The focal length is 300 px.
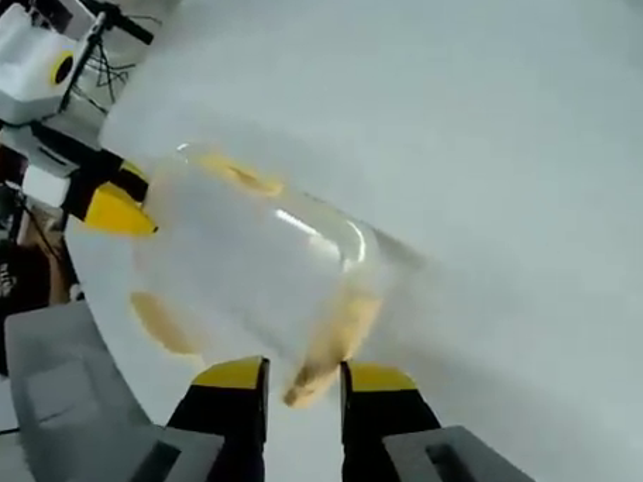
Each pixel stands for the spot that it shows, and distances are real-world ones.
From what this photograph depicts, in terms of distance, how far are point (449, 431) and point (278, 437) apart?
18.6 cm

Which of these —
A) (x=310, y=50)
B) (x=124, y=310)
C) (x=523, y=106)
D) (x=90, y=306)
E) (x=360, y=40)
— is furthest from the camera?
(x=90, y=306)

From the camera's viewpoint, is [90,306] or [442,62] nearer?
[442,62]

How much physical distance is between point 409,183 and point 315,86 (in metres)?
0.126

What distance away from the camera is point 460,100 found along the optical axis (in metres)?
0.178

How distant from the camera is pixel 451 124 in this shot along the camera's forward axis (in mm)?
179

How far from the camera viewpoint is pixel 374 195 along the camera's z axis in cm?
19.7

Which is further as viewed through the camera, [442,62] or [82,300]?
[82,300]

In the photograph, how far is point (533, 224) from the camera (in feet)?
0.482

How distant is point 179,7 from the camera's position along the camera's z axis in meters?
0.470

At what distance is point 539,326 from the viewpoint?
0.136 metres

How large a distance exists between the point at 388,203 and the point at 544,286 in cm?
11.5

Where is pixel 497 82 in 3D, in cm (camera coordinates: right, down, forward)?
(13.0, -11.2, 16.6)

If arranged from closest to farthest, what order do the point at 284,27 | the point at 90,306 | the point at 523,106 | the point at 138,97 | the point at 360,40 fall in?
the point at 523,106, the point at 360,40, the point at 284,27, the point at 90,306, the point at 138,97

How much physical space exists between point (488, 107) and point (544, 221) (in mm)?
86

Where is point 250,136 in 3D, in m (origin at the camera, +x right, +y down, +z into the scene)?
(-0.065, -0.097, 0.259)

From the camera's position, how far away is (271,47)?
27.6cm

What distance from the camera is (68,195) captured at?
13.1cm

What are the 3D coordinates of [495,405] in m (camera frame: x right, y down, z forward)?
(0.106, 0.099, 0.137)

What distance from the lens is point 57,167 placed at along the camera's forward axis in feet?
0.410

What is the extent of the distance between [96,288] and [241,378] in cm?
42.4

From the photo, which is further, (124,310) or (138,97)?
(138,97)

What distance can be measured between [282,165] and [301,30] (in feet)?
0.546
